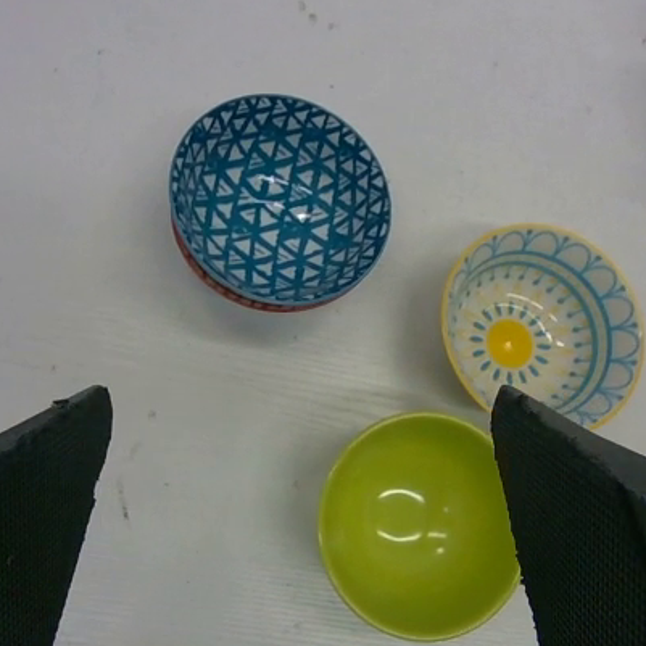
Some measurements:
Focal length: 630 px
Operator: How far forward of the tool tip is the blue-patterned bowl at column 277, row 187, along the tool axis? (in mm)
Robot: 231 millimeters in the pointing direction.
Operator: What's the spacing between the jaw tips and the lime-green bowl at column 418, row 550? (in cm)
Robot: Looks like 23.1 centimeters.
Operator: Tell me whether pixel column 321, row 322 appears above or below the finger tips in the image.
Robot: Pixel column 321, row 322 appears above the finger tips in the image.
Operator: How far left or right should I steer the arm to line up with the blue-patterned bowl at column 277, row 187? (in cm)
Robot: Best guess: 2.1 centimeters to the left.
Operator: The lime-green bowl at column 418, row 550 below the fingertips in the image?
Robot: Yes.
